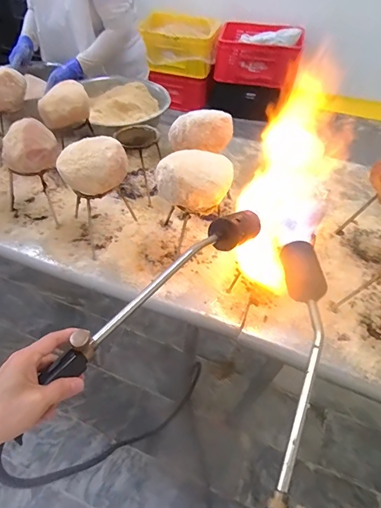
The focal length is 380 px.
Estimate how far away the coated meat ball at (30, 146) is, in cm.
83.1
